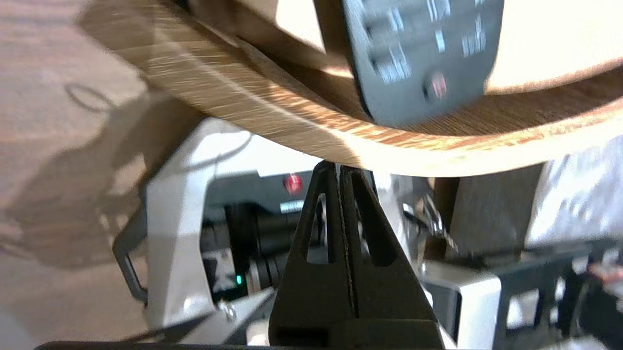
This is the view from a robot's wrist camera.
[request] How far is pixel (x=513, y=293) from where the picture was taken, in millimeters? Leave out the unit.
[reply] 355
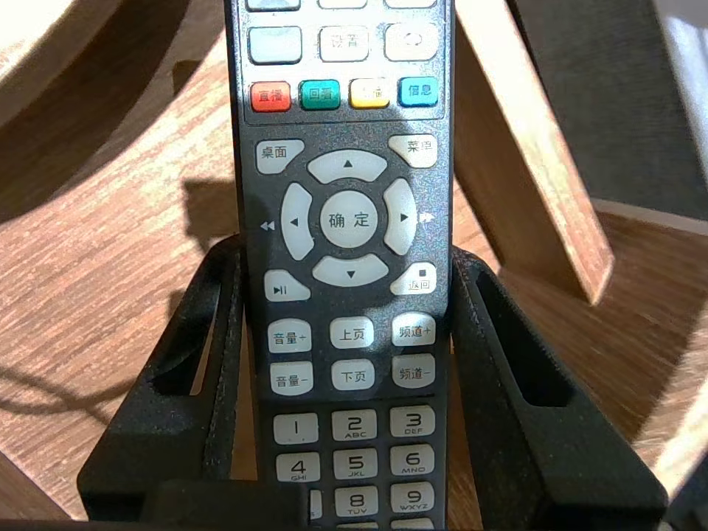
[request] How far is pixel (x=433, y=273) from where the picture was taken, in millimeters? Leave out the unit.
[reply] 94
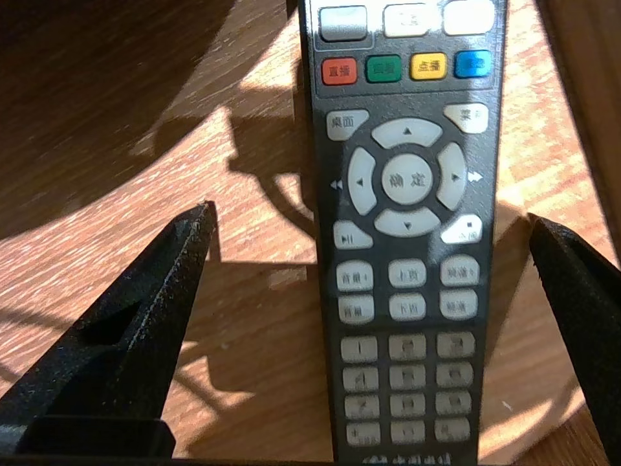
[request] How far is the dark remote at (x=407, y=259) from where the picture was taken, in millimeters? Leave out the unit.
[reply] 110
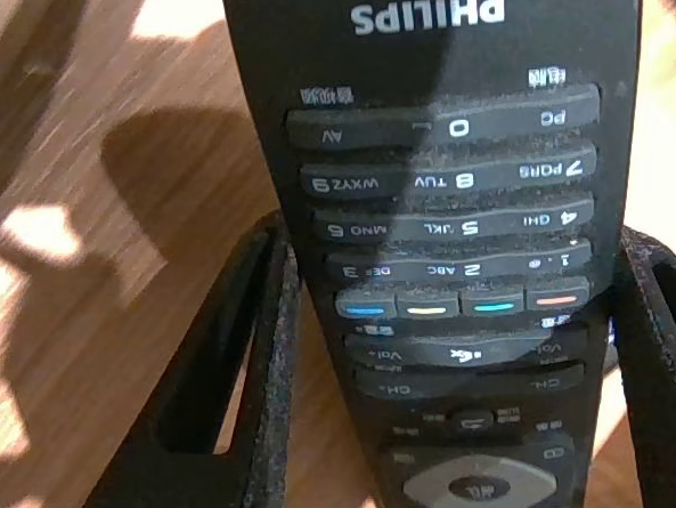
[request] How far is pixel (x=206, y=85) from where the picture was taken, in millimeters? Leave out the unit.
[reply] 163
